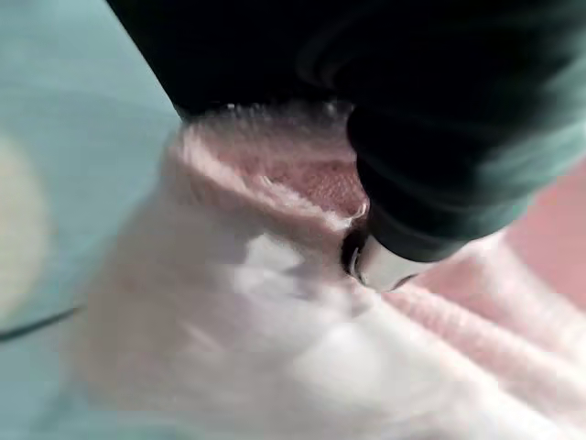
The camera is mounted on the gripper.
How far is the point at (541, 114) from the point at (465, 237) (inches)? 1.3 inches
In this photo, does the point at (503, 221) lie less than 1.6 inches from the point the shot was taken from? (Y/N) N
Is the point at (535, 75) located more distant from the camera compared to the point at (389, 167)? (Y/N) N
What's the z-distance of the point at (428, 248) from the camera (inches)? 3.1 inches
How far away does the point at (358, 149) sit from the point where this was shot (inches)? 2.7 inches
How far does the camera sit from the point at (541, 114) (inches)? 1.7 inches
